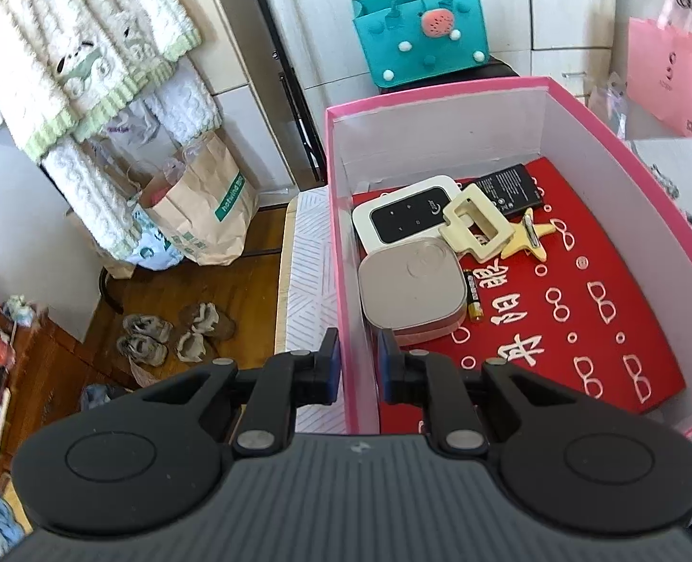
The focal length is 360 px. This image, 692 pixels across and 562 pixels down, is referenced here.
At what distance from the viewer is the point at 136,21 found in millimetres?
606

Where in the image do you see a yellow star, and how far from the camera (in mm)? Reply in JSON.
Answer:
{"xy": [524, 239], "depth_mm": 249}

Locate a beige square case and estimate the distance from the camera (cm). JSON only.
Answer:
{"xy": [412, 288], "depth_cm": 24.3}

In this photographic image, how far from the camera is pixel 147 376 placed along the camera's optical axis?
0.994 meters

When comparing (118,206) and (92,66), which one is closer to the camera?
(92,66)

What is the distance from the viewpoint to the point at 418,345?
244 millimetres

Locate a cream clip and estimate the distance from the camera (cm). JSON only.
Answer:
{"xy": [477, 228], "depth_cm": 26.3}

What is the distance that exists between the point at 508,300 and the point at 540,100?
7.36 inches

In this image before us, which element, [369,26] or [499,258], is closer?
[499,258]

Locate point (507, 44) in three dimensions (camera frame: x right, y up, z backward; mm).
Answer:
(480, 696, -800)

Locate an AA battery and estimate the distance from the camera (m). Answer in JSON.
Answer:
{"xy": [473, 300], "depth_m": 0.244}

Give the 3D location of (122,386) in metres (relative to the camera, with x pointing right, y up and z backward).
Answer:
(-0.687, -0.336, -0.904)

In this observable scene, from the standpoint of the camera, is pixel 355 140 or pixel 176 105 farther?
pixel 176 105

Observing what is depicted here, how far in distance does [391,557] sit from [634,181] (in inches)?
9.98

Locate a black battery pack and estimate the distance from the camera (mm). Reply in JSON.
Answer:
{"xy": [510, 190], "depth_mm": 282}

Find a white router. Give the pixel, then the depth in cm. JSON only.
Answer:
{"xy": [403, 219], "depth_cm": 29.2}

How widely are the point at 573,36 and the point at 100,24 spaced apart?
52.48 inches

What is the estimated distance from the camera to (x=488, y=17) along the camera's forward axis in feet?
2.401

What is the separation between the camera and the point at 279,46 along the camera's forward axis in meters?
0.793

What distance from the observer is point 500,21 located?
2.421 feet

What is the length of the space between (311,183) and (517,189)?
4.018ft

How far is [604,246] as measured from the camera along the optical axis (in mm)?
222

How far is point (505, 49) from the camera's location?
812 mm
